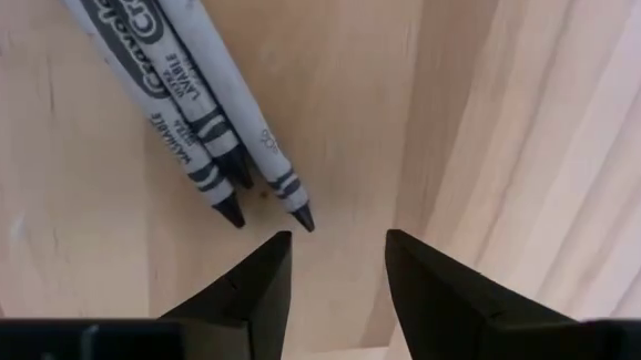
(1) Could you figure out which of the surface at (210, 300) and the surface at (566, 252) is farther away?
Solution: The surface at (566, 252).
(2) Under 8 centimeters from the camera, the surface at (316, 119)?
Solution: No.
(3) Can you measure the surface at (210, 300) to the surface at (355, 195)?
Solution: 6.3 centimeters.
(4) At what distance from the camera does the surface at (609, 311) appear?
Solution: 17.4 centimeters.
